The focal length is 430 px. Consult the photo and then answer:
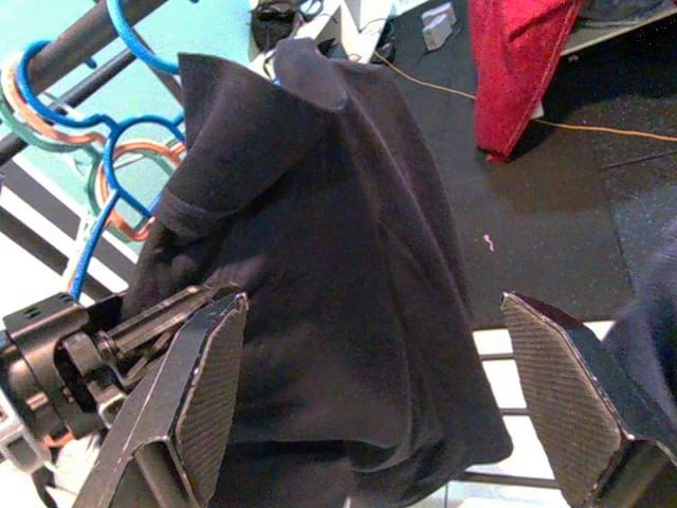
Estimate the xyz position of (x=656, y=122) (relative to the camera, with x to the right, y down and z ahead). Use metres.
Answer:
(0.735, -0.293, 0.983)

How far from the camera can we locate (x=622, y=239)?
87.1 centimetres

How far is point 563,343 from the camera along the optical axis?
8.5 cm

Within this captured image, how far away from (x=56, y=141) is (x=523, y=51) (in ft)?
3.23

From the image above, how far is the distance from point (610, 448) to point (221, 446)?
0.07 m

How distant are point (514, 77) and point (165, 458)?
1.11m

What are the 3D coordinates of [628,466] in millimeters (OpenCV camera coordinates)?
(46, 35, 68)

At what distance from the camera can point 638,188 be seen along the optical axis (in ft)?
2.99

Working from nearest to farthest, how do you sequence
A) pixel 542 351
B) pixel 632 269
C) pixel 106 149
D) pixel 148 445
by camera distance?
pixel 148 445
pixel 542 351
pixel 106 149
pixel 632 269

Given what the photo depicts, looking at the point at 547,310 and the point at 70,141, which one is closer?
the point at 547,310

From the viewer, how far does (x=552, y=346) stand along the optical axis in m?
0.09

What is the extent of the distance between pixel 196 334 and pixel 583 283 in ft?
3.06

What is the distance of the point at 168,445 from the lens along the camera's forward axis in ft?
0.22

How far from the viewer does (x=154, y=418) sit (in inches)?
2.73

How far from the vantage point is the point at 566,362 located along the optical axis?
0.08 meters

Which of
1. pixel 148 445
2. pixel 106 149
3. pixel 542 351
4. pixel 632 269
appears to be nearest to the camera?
pixel 148 445

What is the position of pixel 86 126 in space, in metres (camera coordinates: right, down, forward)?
(-0.162, -0.079, 0.273)

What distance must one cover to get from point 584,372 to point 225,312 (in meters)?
0.07

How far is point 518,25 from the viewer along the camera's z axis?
0.94 m

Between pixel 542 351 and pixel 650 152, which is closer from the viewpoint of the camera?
pixel 542 351

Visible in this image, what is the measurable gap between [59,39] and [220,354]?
25.4cm

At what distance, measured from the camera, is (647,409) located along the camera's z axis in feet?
0.23

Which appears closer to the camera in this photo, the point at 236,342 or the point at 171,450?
the point at 171,450
